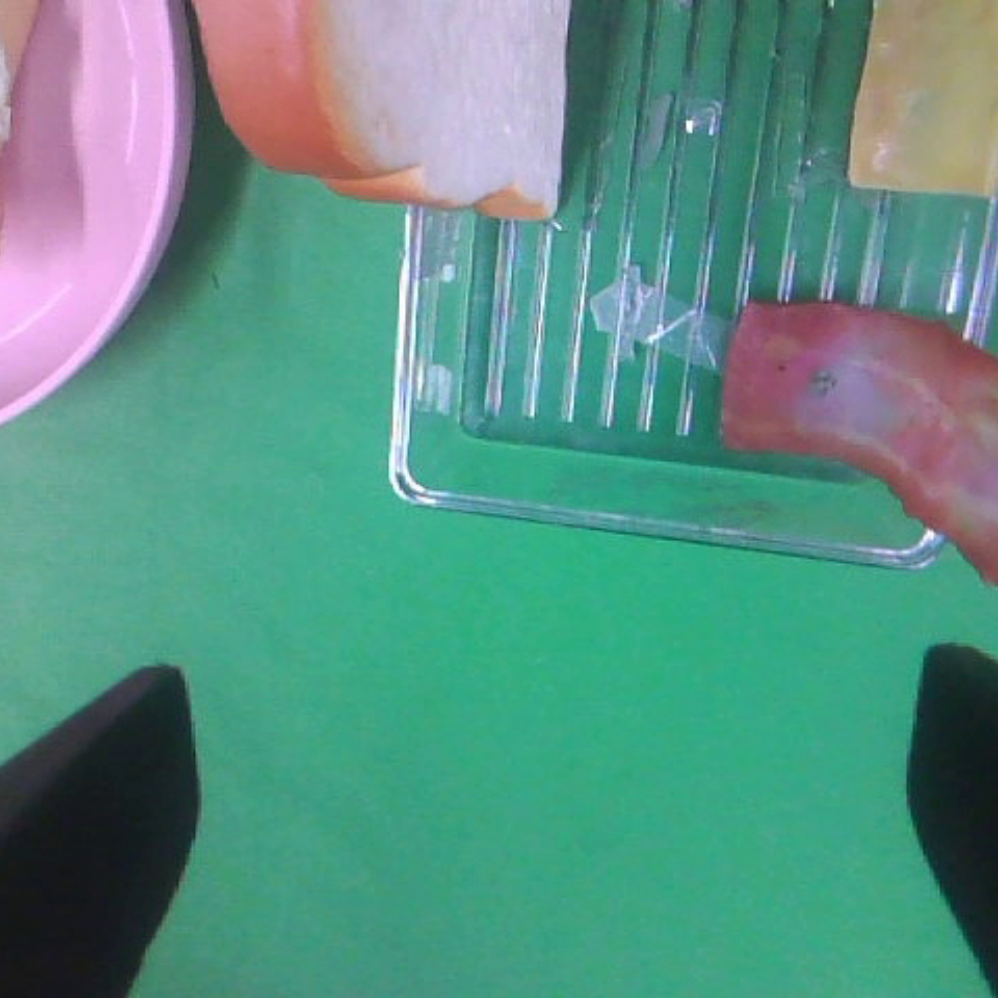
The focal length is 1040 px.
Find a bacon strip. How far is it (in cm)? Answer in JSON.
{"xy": [990, 445], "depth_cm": 22.0}
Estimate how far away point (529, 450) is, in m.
0.30
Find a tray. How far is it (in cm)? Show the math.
Position in the image: (562, 344)
Opposite edges: (406, 222), (991, 298)
Size in pixels = sqrt((991 - 406)^2 + (298 - 222)^2) = 590 px
Actual size ≈ 15.9 cm
Depth = focal length * actual size / size in pixels = 1040 * 15.9 / 590 = 28.0 cm
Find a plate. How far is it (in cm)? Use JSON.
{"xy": [94, 161], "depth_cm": 29.3}
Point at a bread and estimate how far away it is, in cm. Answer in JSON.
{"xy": [423, 102], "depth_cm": 18.7}
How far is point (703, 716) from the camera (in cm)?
31.8
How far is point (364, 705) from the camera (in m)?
0.33
